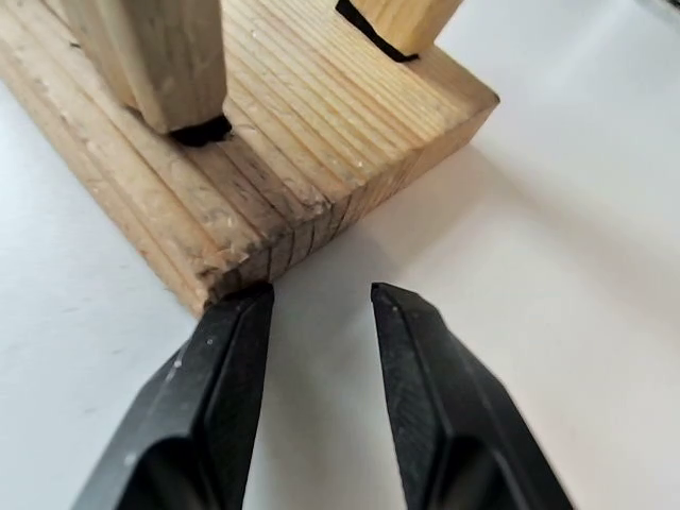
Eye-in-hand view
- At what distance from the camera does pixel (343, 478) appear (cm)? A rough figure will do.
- Maybe 8 centimetres.
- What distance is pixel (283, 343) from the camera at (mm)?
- Looks like 93 millimetres.
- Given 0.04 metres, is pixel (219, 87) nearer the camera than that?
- no
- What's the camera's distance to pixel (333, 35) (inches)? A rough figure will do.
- 5 inches or so.
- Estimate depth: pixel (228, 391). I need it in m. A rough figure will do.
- 0.06 metres or so.
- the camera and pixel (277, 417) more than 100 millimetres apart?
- no
